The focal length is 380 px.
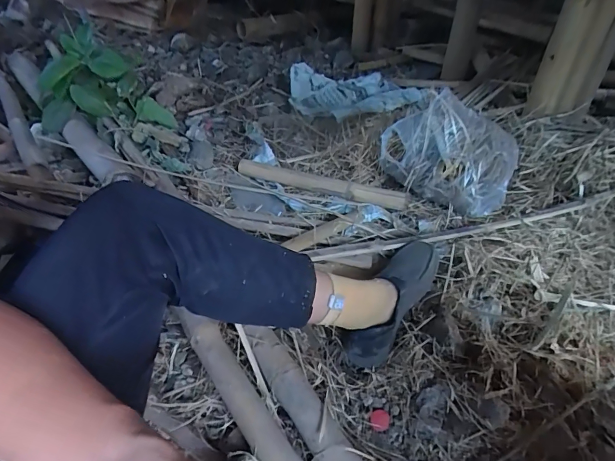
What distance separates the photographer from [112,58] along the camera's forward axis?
1000 millimetres

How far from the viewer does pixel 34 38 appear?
1706 millimetres

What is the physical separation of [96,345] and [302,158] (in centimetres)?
81.0

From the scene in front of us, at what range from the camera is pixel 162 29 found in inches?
70.83

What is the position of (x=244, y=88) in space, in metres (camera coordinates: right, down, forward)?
(-0.233, -0.527, 1.429)

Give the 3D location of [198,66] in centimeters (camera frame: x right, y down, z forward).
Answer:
(-43.4, -65.2, 152.8)

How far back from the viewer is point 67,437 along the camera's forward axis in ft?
0.830

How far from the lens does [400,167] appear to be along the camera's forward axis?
92.4cm

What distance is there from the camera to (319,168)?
1038 millimetres

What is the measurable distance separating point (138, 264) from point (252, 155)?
2.476 feet

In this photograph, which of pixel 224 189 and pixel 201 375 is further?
pixel 224 189

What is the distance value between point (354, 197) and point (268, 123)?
546 mm

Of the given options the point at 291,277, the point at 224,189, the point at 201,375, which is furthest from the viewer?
the point at 224,189

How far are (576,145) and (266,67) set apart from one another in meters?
1.213

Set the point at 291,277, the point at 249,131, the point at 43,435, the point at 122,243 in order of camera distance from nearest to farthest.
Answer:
1. the point at 43,435
2. the point at 122,243
3. the point at 291,277
4. the point at 249,131

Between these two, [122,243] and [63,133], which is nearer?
[122,243]

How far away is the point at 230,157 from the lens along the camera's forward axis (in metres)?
1.107

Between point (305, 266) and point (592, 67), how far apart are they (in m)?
1.105

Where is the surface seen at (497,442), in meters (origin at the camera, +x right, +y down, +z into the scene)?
(0.279, 0.313, 0.565)

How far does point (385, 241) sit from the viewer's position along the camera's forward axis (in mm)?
794

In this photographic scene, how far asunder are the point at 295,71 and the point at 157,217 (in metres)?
1.104

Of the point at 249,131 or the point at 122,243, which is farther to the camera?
the point at 249,131

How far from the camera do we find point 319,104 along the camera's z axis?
1.372m
